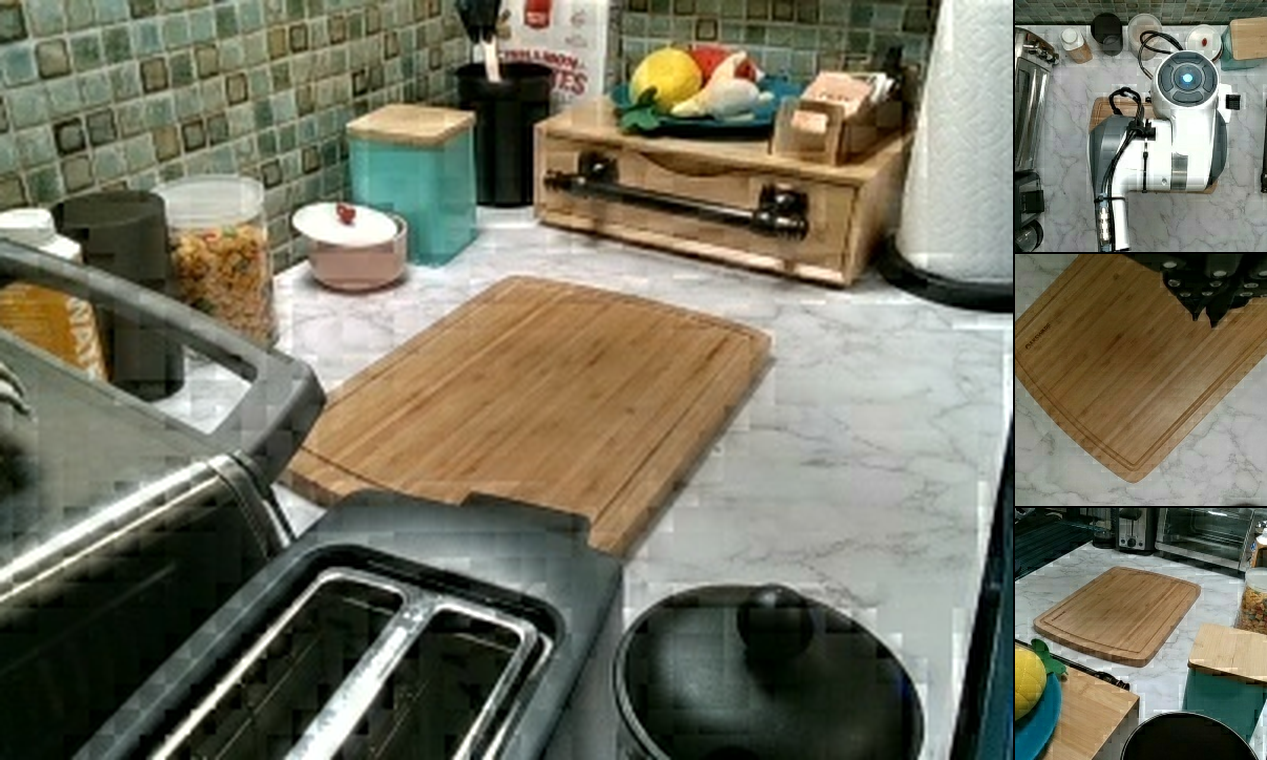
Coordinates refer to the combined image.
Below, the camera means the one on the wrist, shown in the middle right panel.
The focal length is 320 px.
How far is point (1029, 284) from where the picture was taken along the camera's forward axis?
50.7 centimetres

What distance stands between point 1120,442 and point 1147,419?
0.052 meters

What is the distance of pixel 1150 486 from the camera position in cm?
48.1

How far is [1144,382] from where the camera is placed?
0.476m

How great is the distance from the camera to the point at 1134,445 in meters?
0.473

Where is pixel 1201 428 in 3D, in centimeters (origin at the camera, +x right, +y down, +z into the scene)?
(8.9, 7.2, 48.0)

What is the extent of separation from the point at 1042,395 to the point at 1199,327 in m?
0.253

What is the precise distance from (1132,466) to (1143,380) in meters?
0.126

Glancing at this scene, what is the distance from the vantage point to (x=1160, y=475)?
0.481m

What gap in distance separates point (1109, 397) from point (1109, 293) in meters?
0.157

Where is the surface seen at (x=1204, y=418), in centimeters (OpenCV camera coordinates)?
(9.4, 5.7, 48.1)

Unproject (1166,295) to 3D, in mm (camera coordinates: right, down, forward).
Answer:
(38, -126, 482)

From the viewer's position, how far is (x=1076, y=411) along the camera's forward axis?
0.481 metres

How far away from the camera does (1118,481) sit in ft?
1.591

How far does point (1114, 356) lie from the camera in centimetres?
48.1

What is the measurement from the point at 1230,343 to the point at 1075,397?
9.52 inches

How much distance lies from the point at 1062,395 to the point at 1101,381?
0.062 metres

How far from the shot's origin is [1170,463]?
481 millimetres
